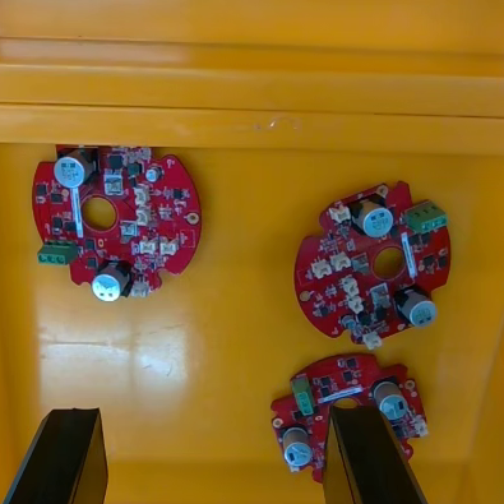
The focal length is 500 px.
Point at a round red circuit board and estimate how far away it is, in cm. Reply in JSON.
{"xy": [338, 280], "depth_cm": 27.0}
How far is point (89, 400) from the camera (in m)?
0.312
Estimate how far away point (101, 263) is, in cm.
27.0
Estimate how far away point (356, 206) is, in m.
0.255
